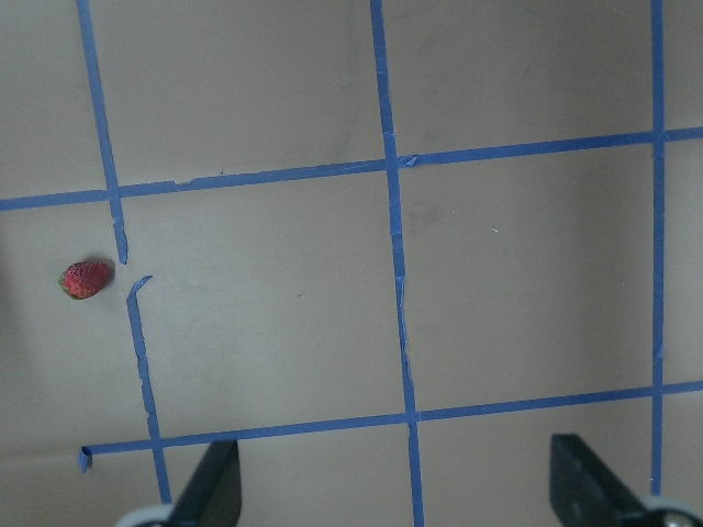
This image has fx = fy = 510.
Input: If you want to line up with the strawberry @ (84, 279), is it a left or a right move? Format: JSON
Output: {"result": "left"}
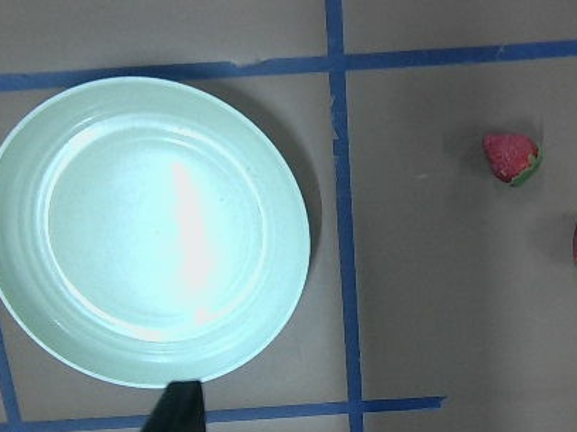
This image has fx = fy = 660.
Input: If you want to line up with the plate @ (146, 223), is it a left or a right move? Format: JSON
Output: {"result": "left"}
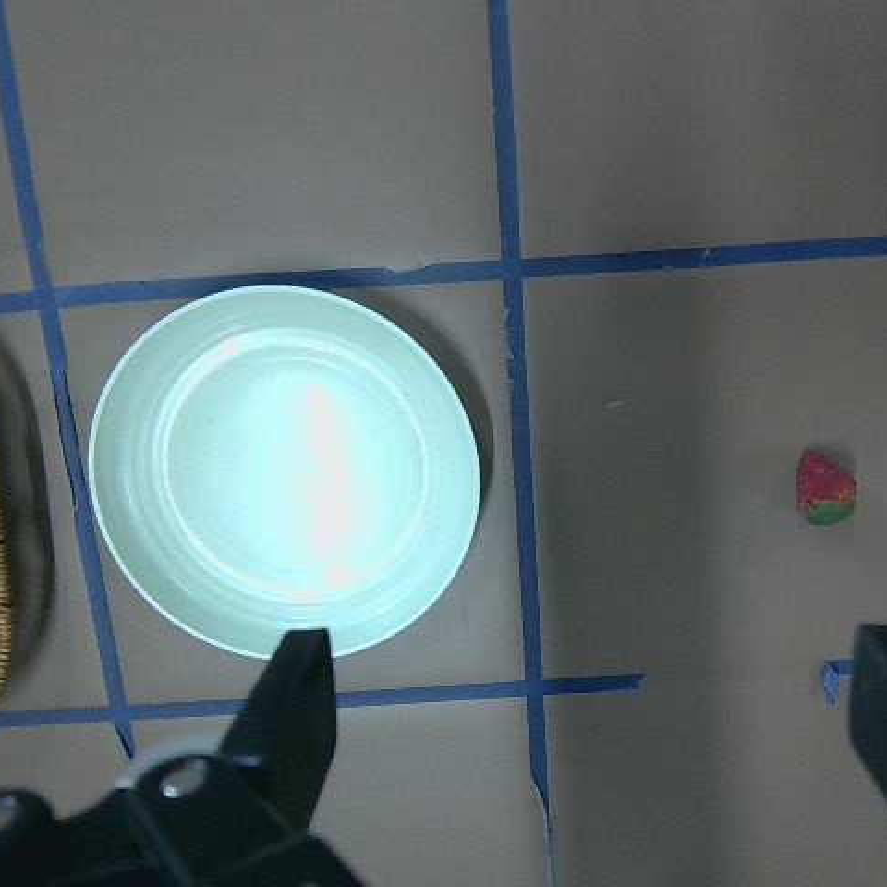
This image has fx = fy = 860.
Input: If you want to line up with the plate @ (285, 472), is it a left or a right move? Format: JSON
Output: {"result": "left"}
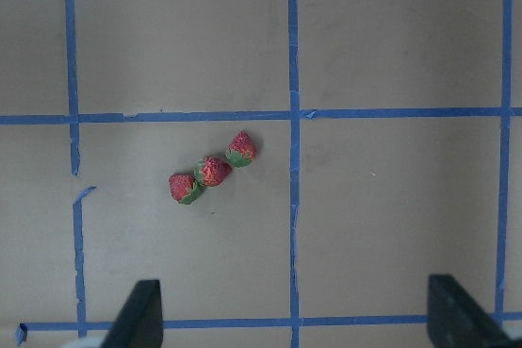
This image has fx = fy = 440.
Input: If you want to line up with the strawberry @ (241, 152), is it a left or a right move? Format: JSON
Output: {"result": "left"}
